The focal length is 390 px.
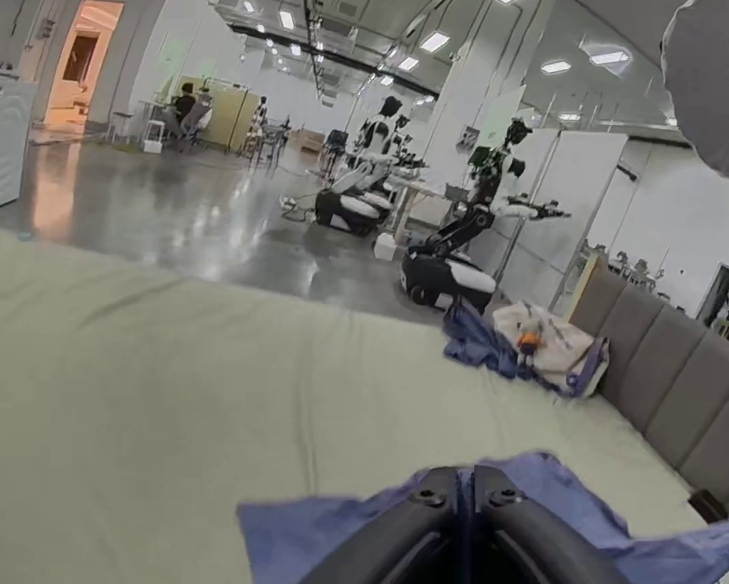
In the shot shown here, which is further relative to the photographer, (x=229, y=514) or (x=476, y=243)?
(x=476, y=243)

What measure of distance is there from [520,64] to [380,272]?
477.6 centimetres

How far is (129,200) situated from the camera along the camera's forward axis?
3220 mm

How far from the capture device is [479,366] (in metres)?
0.981

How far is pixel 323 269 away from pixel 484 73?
4.724 meters

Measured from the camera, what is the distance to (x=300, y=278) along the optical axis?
2698mm

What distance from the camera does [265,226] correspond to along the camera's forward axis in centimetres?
366.8

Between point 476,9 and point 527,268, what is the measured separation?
544.2cm

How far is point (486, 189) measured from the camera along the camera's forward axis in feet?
8.605

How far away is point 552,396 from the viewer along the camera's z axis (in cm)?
90.9

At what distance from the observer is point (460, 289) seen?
106.11 inches

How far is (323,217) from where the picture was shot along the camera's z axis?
165.31 inches

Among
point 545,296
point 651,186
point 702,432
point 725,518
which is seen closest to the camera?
point 725,518

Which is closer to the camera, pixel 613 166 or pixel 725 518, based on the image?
pixel 725 518

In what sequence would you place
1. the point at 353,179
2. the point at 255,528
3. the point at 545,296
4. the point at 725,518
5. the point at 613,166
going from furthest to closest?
the point at 353,179 → the point at 545,296 → the point at 613,166 → the point at 725,518 → the point at 255,528

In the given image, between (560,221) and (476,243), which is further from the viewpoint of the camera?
(476,243)

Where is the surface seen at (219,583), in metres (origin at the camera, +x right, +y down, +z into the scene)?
(-0.173, 0.294, 0.317)

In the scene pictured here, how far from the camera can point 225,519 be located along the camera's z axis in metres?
0.398

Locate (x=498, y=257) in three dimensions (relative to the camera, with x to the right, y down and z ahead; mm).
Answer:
(1371, -369, 3806)

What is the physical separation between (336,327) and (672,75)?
1452 mm

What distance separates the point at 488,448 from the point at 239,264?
7.581 feet

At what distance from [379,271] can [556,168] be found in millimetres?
1874

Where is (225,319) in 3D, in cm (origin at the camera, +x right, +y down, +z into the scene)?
(-31.3, 5.8, 84.3)
